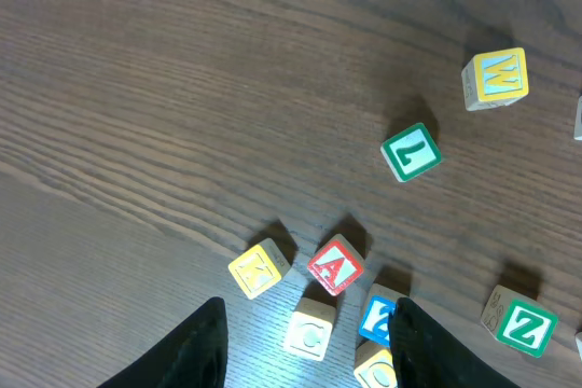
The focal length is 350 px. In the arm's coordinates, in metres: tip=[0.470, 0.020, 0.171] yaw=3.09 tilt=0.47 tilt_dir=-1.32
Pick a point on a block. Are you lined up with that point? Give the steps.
Block: at (336, 264)
Where the gripper would land: (335, 243)
Offset right in the picture ≈ 0.001 m
Offset up in the picture ≈ -0.015 m
Picture right, in the arm's axes = (cos(yaw), sin(yaw)) = (cos(3.09), sin(3.09)) = (-0.999, 0.052)
Picture up, in the arm's axes = (-sin(yaw), cos(yaw)) = (-0.052, -0.999)
Move = offset right × picture right + offset up × picture up = 0.001 × (-0.999, 0.052) + (-0.015) × (-0.052, -0.999) = (0.000, 0.015) m
New position = tip + move = (0.470, 0.020) + (0.000, 0.015) = (0.470, 0.035) m
Length of the move = √(0.000² + 0.015²) = 0.015 m
Lined up (within 0.02 m)? 0.015 < 0.02, so yes
